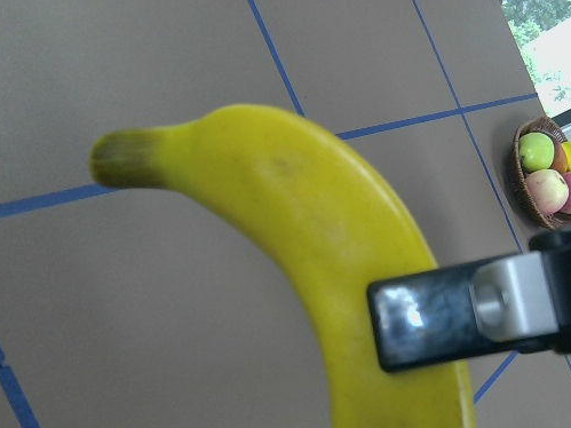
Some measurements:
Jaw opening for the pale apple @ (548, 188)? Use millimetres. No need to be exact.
about 65 millimeters
